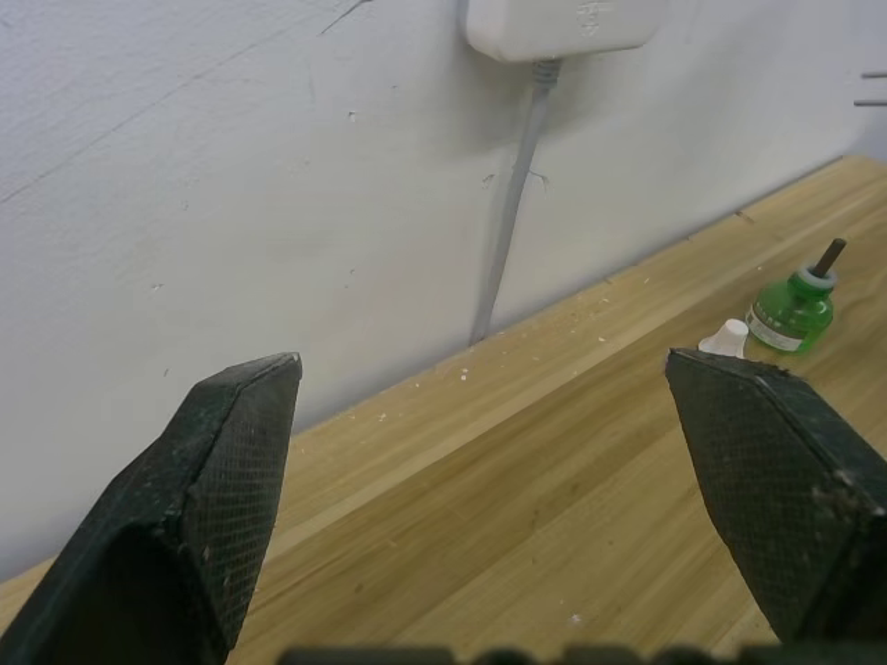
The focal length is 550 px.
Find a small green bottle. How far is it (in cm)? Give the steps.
Position in the image: (790, 315)
Edges: (788, 278), (831, 321)
Size in the image = sqrt((831 - 788)**2 + (321 - 278)**2) = 61 px
Physical size ~ 3.7 cm
Depth = focal length * physical size / size in the image = 550 * 3.7 / 61 = 33.4 cm
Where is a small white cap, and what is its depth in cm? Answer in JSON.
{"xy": [728, 342], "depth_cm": 31.5}
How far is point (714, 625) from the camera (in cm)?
23.1
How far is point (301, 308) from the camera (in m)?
0.256
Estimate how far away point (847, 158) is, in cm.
58.2
